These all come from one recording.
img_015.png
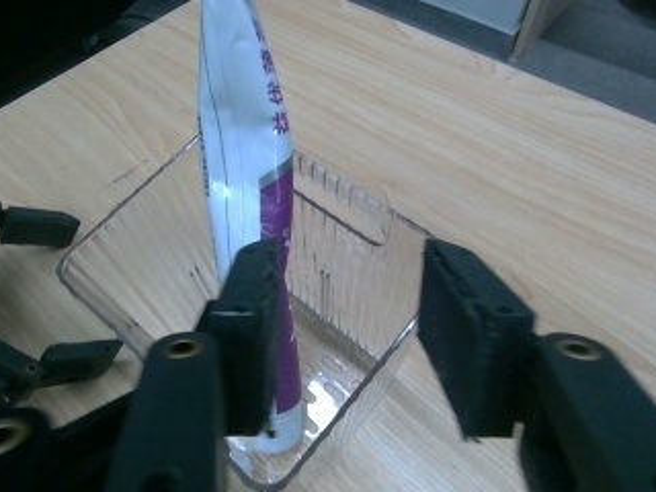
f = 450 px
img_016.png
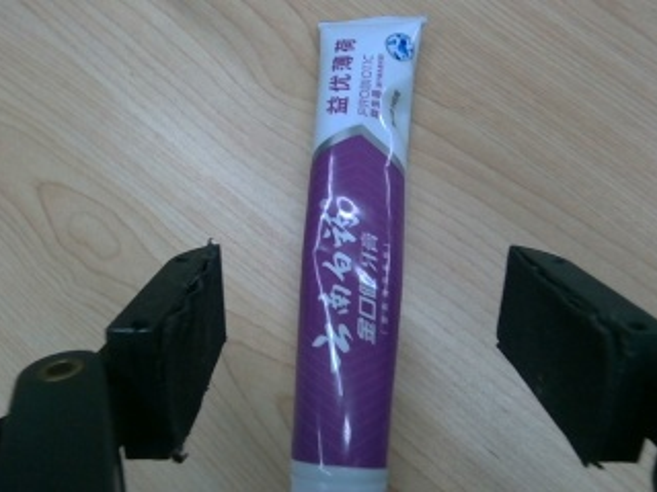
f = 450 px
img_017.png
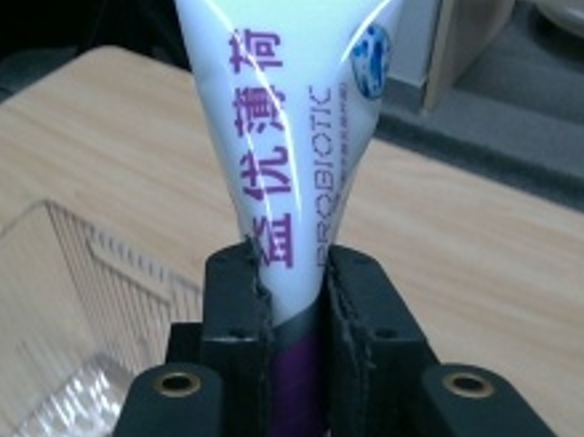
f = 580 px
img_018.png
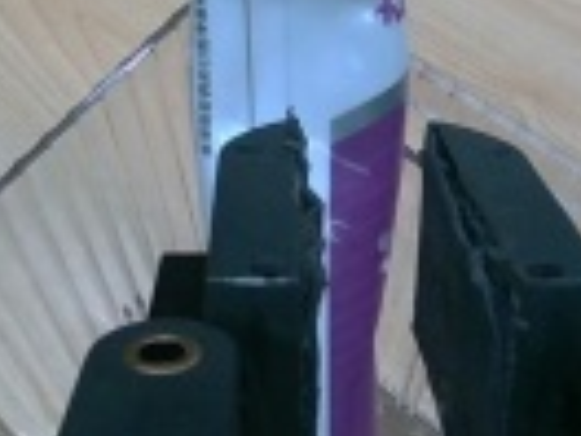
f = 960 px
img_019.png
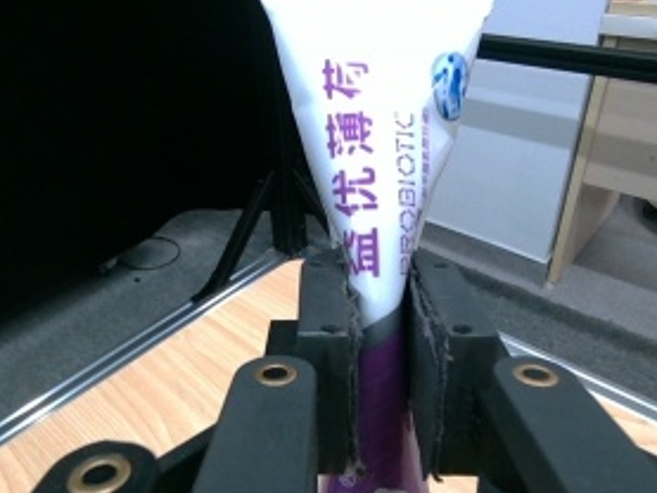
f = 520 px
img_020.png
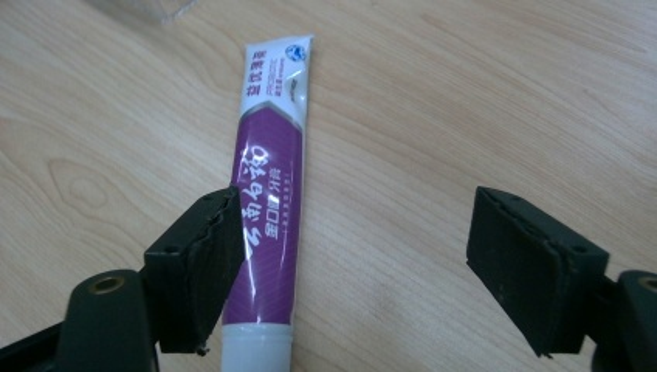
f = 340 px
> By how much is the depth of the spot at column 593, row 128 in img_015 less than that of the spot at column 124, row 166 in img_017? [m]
0.128 meters
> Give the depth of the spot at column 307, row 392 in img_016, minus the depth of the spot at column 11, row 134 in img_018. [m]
-0.160 meters
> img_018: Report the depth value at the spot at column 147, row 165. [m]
about 0.178 meters
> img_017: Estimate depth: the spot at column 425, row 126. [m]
about 1.495 meters
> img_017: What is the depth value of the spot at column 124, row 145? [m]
about 0.482 meters
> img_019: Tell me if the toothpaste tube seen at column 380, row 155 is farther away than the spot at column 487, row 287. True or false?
false
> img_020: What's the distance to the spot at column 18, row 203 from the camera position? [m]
about 0.178 meters
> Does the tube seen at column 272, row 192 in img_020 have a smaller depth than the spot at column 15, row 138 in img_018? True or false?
true
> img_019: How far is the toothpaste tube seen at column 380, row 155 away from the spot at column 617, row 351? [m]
about 1.350 meters
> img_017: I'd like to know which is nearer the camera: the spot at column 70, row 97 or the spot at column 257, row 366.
the spot at column 257, row 366
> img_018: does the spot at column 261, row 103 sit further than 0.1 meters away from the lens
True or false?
true
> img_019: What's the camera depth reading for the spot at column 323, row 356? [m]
about 0.075 meters
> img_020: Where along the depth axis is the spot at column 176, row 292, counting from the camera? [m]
about 0.065 meters
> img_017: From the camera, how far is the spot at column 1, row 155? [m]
about 0.473 meters
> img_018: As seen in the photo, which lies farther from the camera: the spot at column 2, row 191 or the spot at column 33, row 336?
the spot at column 33, row 336
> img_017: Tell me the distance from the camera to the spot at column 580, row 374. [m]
about 0.330 meters
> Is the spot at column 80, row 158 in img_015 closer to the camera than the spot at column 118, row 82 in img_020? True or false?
false
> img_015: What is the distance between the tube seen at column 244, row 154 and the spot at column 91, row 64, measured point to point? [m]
about 0.324 meters
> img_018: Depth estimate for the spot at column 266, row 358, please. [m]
about 0.077 meters
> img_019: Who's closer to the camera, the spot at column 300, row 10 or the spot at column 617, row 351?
the spot at column 300, row 10
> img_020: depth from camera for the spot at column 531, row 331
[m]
about 0.072 meters
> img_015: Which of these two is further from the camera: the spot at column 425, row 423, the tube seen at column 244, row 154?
the spot at column 425, row 423
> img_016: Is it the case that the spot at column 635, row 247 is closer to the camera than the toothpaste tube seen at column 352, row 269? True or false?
false
